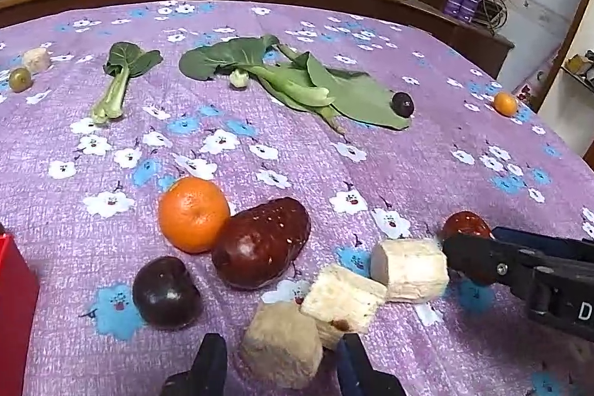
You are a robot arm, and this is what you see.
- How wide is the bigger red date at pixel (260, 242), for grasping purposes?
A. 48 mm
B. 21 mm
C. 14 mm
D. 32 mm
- D.
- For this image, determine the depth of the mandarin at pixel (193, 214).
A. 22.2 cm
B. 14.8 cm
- B.
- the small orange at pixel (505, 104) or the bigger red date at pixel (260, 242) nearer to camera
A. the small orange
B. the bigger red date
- B.
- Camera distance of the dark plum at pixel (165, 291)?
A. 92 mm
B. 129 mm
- B.
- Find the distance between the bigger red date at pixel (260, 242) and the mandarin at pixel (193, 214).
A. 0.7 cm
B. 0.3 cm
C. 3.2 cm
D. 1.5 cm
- C.
